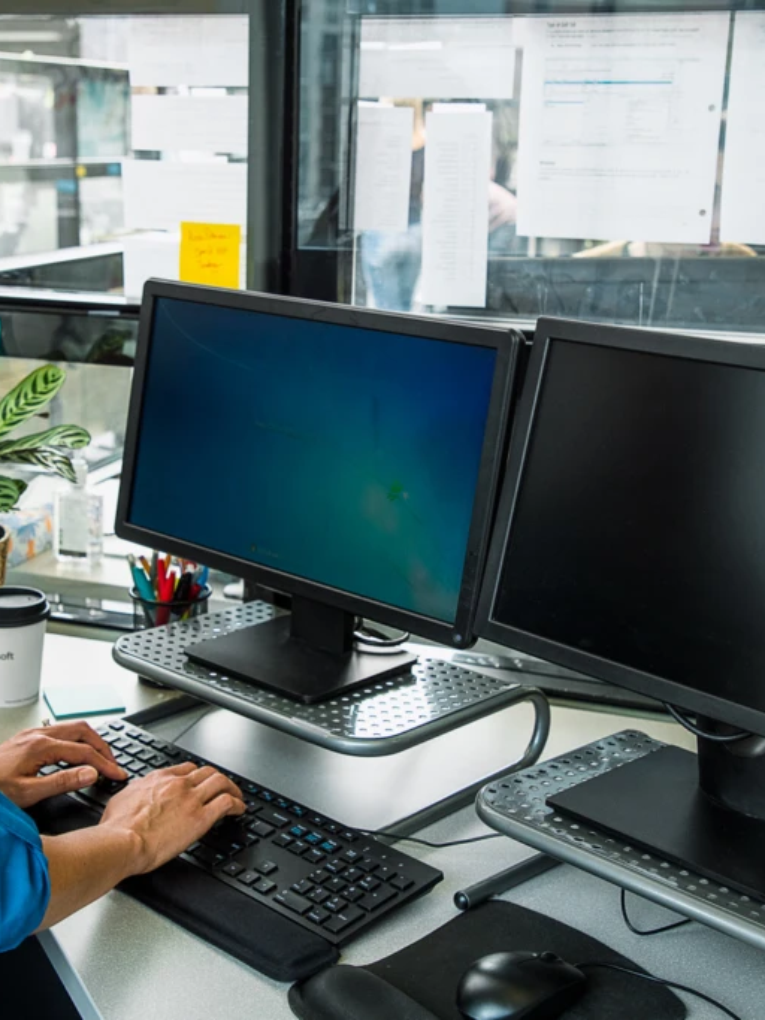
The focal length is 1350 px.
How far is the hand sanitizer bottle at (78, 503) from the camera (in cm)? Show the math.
Edges: (78, 456), (78, 558)
Actual size ≈ 14.9 cm
Apparent size = 558 - 456 = 102 px
Depth = focal length · actual size / apparent size = 1350 · 14.9 / 102 = 197.2 cm
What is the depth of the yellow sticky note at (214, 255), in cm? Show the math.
Edges: (210, 222), (210, 285)
Actual size ≈ 8.3 cm
Apparent size = 285 - 222 = 63 px
Depth = focal length · actual size / apparent size = 1350 · 8.3 / 63 = 177.9 cm
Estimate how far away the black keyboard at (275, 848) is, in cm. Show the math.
Edges: (98, 726), (420, 893)
Actual size ≈ 31.8 cm
Apparent size = √((420 - 98)² + (893 - 726)²) = 363 px
Depth = focal length · actual size / apparent size = 1350 · 31.8 / 363 = 118.3 cm
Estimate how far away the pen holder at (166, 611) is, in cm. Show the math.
Edges: (133, 610), (209, 600)
Actual size ≈ 9.3 cm
Apparent size = √((209 - 133)² + (610 - 600)²) = 77 px
Depth = focal length · actual size / apparent size = 1350 · 9.3 / 77 = 163.1 cm
